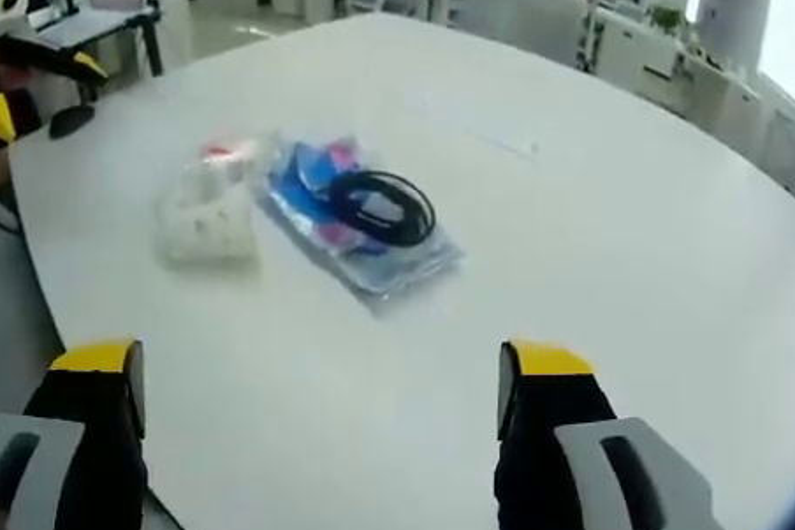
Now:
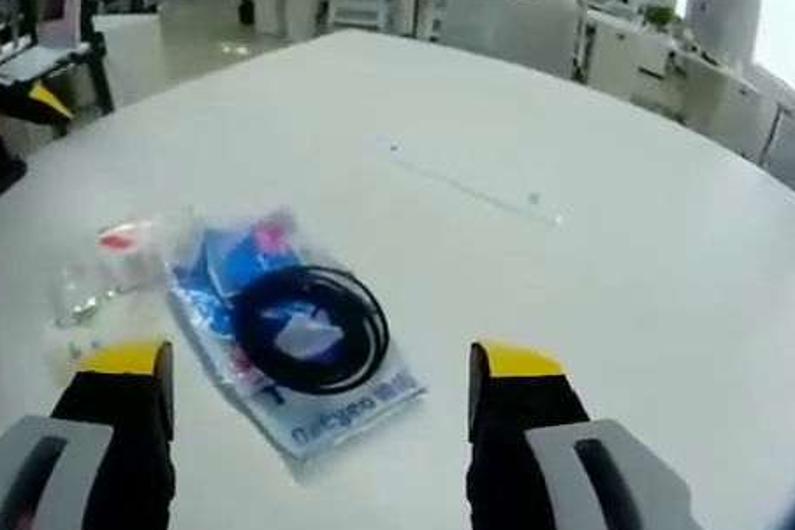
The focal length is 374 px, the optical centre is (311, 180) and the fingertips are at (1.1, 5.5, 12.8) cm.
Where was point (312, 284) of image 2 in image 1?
[379, 182]
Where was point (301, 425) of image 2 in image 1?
[374, 273]
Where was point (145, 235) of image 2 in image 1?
[244, 147]
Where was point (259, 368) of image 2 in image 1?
[343, 235]
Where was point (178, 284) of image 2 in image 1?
[269, 185]
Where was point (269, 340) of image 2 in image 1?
[353, 213]
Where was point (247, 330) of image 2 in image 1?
[336, 206]
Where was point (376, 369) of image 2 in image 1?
[427, 239]
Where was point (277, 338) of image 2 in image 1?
[358, 212]
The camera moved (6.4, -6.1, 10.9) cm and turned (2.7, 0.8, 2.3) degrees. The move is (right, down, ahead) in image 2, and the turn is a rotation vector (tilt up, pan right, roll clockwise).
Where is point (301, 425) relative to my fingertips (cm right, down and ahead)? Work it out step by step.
Same point in image 1: (374, 273)
Lens distortion: too large to triangulate
Estimated depth ≈ 19.9 cm
Right of the camera ≈ -0.6 cm
Down from the camera ≈ 15.5 cm
From the fingertips = (right, down, depth) - fingertips = (-0.6, 15.5, 19.9) - (1.1, 5.5, 12.8) = (-1.7, 10.0, 7.1) cm
Between the fingers? no
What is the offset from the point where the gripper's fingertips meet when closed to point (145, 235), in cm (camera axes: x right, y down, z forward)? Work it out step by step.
Same point in image 1: (244, 147)
Lens distortion: too large to triangulate
Estimated depth ≈ 29.9 cm
Right of the camera ≈ -14.4 cm
Down from the camera ≈ 4.7 cm
From the fingertips = (right, down, depth) - fingertips = (-14.4, 4.7, 29.9) - (1.1, 5.5, 12.8) = (-15.5, -0.8, 17.1) cm
Between the fingers? no
